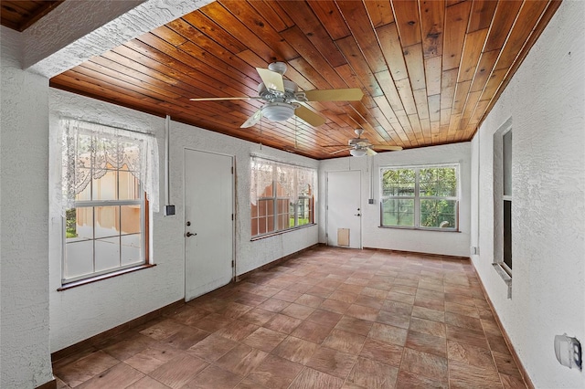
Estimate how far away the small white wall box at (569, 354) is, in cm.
117.4
